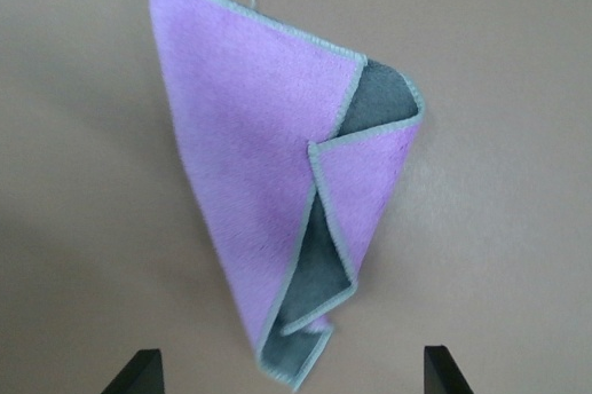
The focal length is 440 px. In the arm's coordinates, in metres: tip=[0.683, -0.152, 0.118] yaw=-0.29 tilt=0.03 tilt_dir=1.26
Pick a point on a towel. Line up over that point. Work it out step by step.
Towel: pixel (294, 127)
Going straight down, the gripper lands at: (305, 272)
Gap right in the picture: about -0.004 m
Gap up in the picture: about 0.088 m
Picture right, in the arm's axes = (cos(yaw), sin(yaw)) = (cos(-0.29), sin(-0.29)) = (0.958, -0.286)
Picture up, in the arm's axes = (-sin(yaw), cos(yaw)) = (0.286, 0.958)
Move = gap right * picture right + gap up * picture up = -0.004 * (0.958, -0.286) + 0.088 * (0.286, 0.958) = (0.021, 0.085) m
Goal = tip + move = (0.683, -0.152) + (0.021, 0.085) = (0.704, -0.067) m
Distance to move = sqrt(0.021^2 + 0.085^2) = 0.088 m
Lined up before moving (within 0.02 m)? 0.088 >= 0.02, so no
